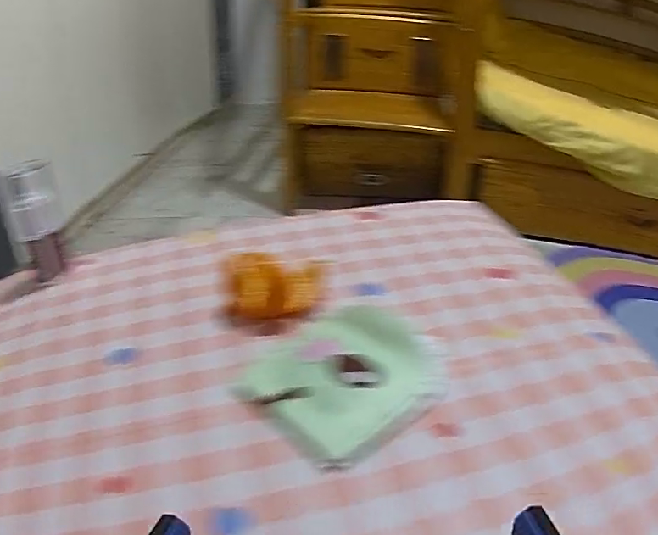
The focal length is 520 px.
> Find the distance between the small bottle and the camera. Report lengths in centimeters.
34.8
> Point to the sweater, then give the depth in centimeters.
Not found
> Point to an orange peel, then give the depth in centimeters.
column 272, row 287, 29.8 cm
> Give a pixel on a pale green wrapper, and its distance along the optical axis in centimeters.
column 348, row 397, 24.5 cm
